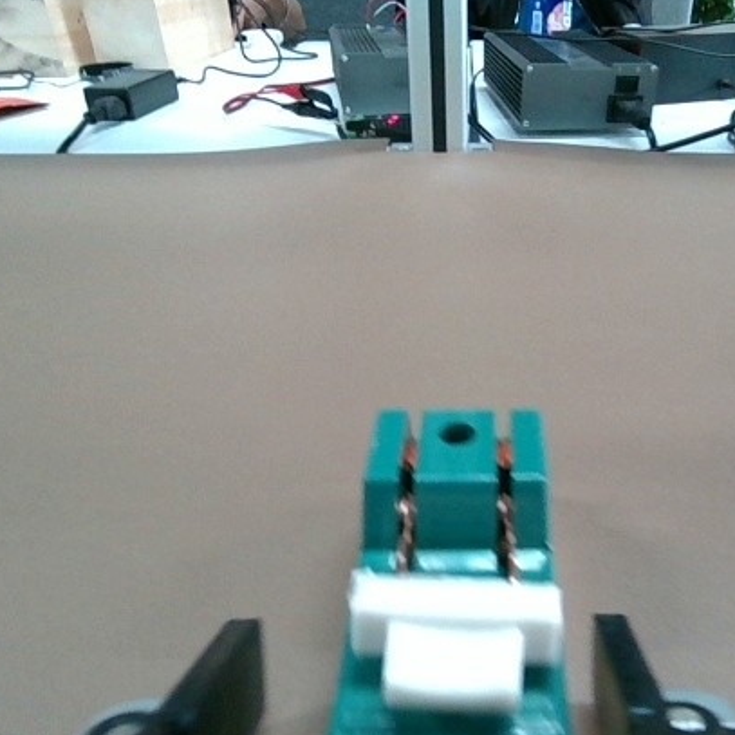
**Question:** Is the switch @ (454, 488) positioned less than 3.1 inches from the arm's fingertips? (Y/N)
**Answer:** Y

